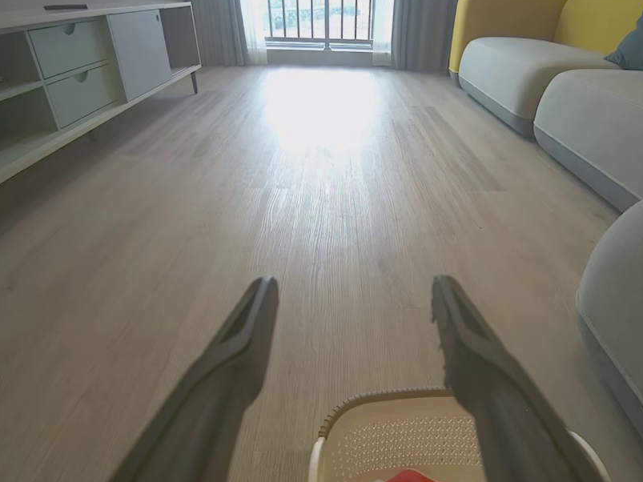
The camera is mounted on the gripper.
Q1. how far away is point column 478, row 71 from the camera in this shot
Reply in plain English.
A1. About 7.1 ft from the camera.

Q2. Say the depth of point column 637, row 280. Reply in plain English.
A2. The camera is 1.6 ft from point column 637, row 280.

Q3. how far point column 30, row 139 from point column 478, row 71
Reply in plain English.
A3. About 6.9 ft.

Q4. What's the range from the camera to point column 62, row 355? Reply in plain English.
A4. Depth: 2.5 ft.

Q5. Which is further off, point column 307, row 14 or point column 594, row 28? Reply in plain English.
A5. Point column 307, row 14.

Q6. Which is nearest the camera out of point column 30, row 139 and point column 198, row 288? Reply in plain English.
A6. It's point column 198, row 288.

